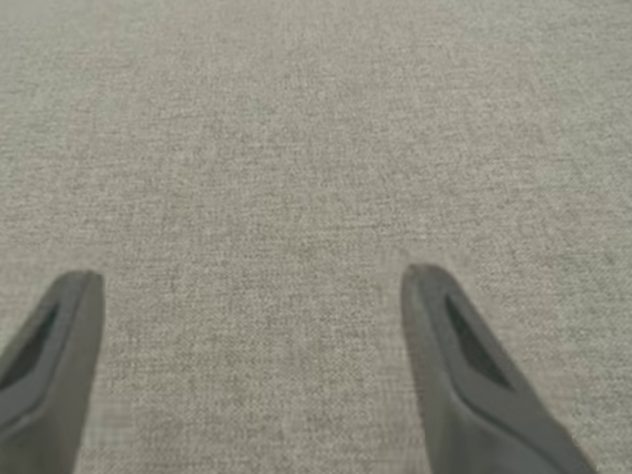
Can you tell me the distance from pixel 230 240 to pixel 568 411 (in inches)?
3.48

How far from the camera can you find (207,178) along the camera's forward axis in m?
0.208

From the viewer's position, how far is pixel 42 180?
212 mm

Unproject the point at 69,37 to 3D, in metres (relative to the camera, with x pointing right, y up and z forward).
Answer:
(-0.096, 0.078, 0.291)

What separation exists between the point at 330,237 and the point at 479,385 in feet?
0.335

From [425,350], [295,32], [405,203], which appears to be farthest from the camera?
[295,32]

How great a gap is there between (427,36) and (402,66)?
0.024m

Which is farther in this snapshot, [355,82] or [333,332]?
[355,82]

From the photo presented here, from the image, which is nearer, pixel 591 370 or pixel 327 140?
pixel 591 370

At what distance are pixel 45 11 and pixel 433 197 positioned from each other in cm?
20.4

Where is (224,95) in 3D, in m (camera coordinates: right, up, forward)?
(-0.030, 0.046, 0.243)

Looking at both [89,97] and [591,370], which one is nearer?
[591,370]

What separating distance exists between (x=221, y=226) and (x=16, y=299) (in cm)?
5.3

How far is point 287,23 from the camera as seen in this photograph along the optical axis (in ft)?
0.939

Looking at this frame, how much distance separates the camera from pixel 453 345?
0.307ft

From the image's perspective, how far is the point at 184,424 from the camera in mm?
149

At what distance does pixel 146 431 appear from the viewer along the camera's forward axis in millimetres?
148

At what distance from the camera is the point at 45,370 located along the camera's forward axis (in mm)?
85

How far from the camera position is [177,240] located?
189 millimetres

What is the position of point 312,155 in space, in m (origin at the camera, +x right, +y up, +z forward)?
(-0.001, 0.023, 0.214)

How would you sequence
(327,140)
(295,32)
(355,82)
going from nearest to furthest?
(327,140) → (355,82) → (295,32)

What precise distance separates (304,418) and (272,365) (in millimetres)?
15

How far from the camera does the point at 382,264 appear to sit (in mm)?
179
